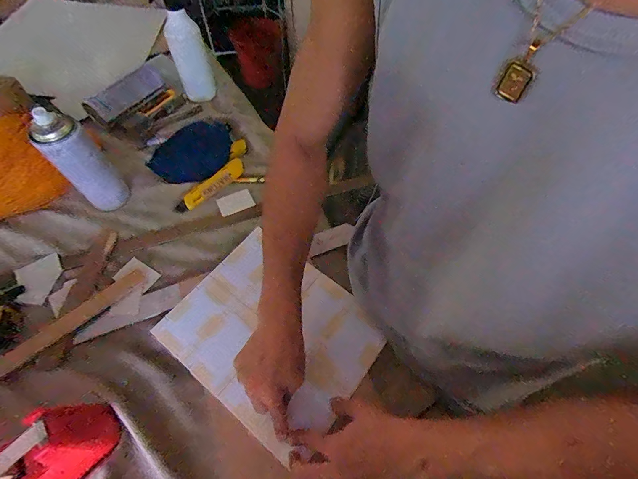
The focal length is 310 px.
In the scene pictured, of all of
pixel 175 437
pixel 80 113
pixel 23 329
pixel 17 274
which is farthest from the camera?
pixel 80 113

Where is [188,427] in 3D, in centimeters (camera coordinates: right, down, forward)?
(-16.8, 24.2, 40.4)

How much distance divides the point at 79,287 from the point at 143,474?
0.284 m

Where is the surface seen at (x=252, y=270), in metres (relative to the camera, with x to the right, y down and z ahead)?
(-0.104, 0.048, 0.493)

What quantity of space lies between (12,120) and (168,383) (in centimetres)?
55.4

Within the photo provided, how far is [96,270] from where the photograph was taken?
0.504 metres

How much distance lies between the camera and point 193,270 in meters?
0.506

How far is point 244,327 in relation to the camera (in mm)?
457

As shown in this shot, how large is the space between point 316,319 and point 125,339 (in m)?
0.273

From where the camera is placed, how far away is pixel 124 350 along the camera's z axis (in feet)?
1.446

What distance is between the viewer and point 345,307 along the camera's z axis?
465mm

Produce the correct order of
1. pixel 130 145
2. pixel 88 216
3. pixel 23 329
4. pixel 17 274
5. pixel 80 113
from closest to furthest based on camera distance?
pixel 23 329, pixel 17 274, pixel 88 216, pixel 130 145, pixel 80 113

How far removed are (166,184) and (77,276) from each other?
0.214 meters

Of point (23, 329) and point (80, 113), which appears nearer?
point (23, 329)

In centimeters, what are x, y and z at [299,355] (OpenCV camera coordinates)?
(-2.3, 13.8, 37.5)

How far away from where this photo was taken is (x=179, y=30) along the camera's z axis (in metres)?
0.625

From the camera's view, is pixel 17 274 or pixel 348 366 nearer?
pixel 348 366

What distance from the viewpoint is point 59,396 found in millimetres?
400

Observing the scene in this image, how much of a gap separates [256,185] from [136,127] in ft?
1.011

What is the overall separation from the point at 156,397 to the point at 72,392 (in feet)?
0.339

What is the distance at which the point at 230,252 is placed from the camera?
1.717 feet

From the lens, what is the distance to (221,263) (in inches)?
19.65

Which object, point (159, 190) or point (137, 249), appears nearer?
point (137, 249)
